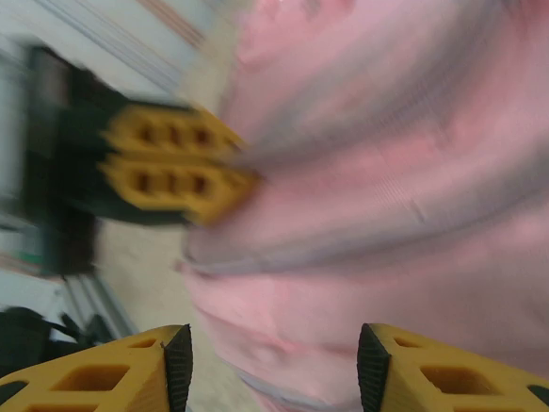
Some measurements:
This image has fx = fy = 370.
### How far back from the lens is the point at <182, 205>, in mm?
147 mm

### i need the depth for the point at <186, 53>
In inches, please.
28 in

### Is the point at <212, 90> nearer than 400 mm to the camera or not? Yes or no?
No

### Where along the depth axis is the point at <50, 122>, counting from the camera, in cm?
14 cm

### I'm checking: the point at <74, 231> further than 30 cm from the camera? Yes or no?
No

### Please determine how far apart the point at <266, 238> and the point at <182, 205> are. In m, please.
0.04 m

